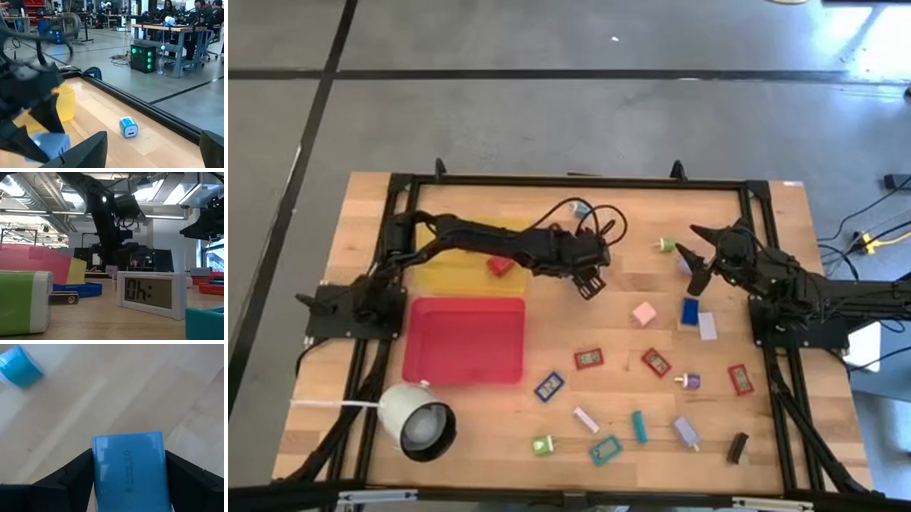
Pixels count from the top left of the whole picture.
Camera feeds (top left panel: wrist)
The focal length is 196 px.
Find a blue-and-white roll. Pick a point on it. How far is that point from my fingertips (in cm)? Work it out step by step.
Where the fingertips would meet: pixel (156, 139), depth ≈ 10.9 cm
Blue-and-white roll: pixel (128, 126), depth ≈ 38.1 cm
Forward = object depth − fingertip depth = 38.1 − 10.9 = 27.2 cm
Right of the fingertips ≈ -2.9 cm
Down from the fingertips ≈ 2.1 cm
Straight-line distance = √(forward² + right² + down²) = √(27.2² + (-2.9)² + 2.1²) = 27.4 cm
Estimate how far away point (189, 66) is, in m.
3.62
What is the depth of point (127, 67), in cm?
380.1
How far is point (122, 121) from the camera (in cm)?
39.6
